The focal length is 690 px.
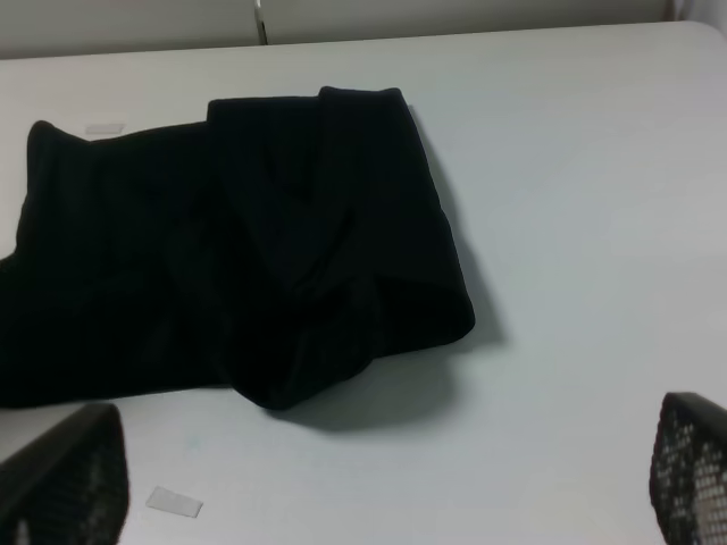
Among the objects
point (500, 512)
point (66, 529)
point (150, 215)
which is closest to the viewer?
point (66, 529)

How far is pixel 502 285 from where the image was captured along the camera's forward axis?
472 mm

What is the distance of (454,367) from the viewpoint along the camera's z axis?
43.2cm

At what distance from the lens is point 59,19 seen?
0.676m

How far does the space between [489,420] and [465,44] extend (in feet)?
1.305

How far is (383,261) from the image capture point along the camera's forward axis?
0.431m

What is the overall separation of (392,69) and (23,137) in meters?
0.330

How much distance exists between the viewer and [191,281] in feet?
1.514

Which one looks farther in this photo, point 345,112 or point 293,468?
point 345,112

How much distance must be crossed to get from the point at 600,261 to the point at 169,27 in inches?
18.50

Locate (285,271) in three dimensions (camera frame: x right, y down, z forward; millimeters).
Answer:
(-51, -1, 438)

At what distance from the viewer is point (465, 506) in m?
0.376

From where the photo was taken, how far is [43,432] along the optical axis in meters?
0.104

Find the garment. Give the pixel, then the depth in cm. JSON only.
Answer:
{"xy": [251, 239], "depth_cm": 46.4}

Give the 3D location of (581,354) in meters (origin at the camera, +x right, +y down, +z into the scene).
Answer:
(0.134, 0.051, 0.434)

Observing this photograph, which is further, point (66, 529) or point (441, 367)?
point (441, 367)

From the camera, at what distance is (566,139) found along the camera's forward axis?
22.35 inches

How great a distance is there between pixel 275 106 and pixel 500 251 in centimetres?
21.2
